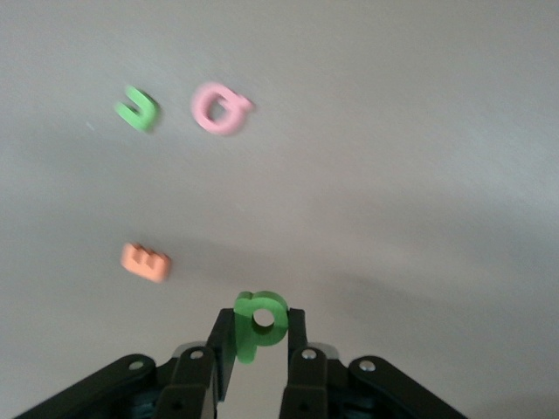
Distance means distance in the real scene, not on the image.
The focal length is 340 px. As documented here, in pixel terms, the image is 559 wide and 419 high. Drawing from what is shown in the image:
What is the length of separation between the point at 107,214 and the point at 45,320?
0.12 m

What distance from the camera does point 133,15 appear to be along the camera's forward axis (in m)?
0.24

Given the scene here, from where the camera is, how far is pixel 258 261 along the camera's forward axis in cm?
25.3

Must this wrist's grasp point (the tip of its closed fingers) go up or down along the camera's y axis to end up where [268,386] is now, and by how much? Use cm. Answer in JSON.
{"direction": "down", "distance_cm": 7.6}

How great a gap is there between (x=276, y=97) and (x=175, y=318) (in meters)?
0.19

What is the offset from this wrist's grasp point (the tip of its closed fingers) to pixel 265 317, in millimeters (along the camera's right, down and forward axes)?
(0, 1, 42)

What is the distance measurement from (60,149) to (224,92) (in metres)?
0.14

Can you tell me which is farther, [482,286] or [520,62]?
[482,286]

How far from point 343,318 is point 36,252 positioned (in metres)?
0.26

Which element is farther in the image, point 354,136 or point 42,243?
point 42,243

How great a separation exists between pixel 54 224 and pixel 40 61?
0.409 ft

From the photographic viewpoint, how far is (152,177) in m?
0.25

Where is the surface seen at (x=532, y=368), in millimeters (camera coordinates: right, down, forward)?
(177, 110, 237)

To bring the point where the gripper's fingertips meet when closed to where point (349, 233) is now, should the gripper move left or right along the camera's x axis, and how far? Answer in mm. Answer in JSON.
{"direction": "right", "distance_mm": 58}

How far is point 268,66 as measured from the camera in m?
0.23

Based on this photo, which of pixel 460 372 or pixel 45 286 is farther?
pixel 45 286

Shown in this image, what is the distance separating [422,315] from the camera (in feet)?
0.79

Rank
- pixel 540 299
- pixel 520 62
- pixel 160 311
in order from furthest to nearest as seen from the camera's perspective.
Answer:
pixel 160 311 → pixel 540 299 → pixel 520 62

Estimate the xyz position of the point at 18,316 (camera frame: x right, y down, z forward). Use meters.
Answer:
(-0.229, 0.090, 0.292)

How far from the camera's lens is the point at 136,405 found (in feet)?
0.35

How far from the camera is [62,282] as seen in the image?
0.919 feet

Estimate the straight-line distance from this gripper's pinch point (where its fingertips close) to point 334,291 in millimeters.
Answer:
97

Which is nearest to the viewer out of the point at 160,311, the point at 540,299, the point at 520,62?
the point at 520,62

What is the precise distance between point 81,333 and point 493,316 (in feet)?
1.06

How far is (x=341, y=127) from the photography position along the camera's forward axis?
9.00 inches

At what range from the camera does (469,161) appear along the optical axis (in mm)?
221

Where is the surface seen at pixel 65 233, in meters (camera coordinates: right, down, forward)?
(-0.175, 0.017, 0.272)
